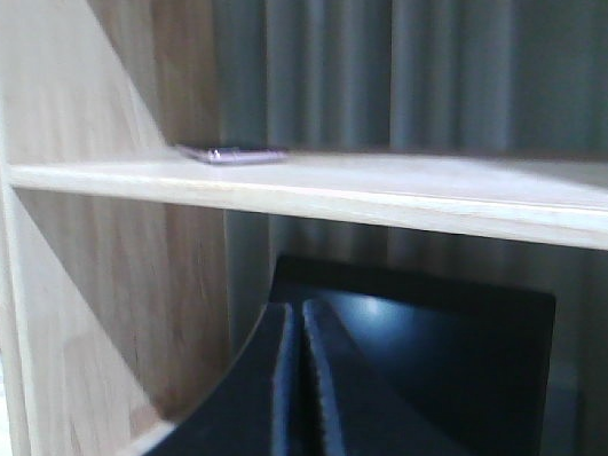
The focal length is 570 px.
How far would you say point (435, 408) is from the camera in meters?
0.57

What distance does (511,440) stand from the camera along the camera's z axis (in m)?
0.53

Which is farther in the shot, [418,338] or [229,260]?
[229,260]

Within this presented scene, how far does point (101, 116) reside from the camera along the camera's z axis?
58.6 centimetres

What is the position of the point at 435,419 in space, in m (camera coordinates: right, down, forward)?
(0.129, 0.187, 0.570)

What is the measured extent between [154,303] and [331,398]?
62.7 cm

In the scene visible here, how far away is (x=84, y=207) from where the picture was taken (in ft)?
1.91

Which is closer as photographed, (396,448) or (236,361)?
(396,448)

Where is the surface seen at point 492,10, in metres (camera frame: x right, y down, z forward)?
(0.211, -0.242, 0.628)

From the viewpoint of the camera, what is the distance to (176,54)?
0.67m

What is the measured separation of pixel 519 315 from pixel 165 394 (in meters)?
0.42

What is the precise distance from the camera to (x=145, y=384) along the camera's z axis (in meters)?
0.68

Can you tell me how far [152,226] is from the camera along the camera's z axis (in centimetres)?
66.5

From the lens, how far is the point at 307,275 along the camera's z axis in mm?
686

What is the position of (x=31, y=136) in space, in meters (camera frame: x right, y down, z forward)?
(-0.252, -0.085, 0.524)

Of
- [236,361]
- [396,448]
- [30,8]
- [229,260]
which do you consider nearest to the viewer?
[396,448]

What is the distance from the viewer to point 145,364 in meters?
0.68

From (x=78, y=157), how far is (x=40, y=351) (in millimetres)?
192

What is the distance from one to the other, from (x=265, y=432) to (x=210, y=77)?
0.70m

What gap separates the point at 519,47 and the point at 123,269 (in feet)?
1.64

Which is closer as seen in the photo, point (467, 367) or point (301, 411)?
point (301, 411)

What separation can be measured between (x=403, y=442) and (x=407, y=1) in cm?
67.5

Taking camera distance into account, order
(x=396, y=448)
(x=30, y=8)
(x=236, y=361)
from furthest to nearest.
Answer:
1. (x=30, y=8)
2. (x=236, y=361)
3. (x=396, y=448)
